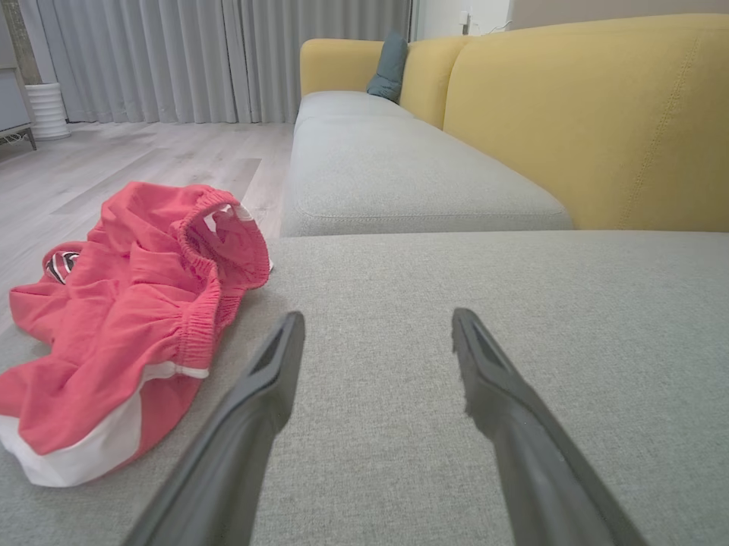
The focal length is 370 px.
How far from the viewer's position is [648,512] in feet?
0.59

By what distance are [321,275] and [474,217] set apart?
0.40 meters

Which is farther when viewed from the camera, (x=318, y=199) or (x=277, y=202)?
(x=277, y=202)

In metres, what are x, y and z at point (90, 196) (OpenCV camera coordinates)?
(-1.240, -0.350, 1.701)

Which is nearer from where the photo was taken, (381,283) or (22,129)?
(381,283)

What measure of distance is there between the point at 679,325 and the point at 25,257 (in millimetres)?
1638

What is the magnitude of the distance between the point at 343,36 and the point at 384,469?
3914 millimetres

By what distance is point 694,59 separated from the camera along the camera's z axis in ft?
1.81

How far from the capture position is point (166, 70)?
3.34m

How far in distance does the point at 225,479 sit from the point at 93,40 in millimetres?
4328

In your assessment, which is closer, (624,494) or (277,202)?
(624,494)

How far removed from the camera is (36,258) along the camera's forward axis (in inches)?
46.63

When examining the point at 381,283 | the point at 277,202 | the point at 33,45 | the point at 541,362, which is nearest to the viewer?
the point at 541,362

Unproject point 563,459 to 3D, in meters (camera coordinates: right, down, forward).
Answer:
(0.033, 0.031, 0.059)

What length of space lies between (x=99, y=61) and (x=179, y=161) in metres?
1.93

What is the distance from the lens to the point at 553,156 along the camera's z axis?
2.766 feet

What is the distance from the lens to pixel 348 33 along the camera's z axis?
339.5 centimetres

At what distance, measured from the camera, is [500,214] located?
2.244 feet

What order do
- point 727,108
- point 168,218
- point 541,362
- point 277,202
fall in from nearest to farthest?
point 541,362, point 168,218, point 727,108, point 277,202

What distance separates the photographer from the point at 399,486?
0.634 ft

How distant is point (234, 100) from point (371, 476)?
3933mm

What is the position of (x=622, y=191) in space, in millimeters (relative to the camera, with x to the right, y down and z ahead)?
(475, -151, 666)

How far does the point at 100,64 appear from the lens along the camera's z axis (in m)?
3.25
